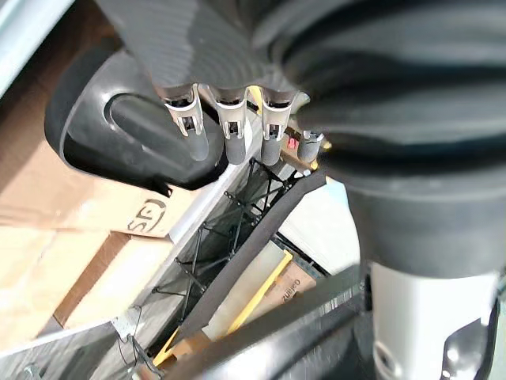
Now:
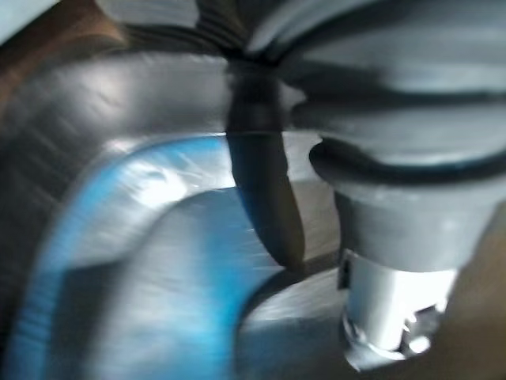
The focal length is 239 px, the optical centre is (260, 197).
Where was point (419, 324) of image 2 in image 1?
moved
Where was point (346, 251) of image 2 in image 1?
on the gripper
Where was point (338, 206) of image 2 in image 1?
on the gripper
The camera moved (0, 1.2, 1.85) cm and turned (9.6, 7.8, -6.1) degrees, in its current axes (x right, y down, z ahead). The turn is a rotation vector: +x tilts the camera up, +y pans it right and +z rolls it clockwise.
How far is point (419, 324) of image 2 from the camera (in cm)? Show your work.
In image 1: it moved, so can't triangulate
Estimated depth ≈ 10.5 cm
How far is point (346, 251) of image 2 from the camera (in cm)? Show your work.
In image 1: it moves with the camera, so can't triangulate
Estimated depth ≈ 11.4 cm
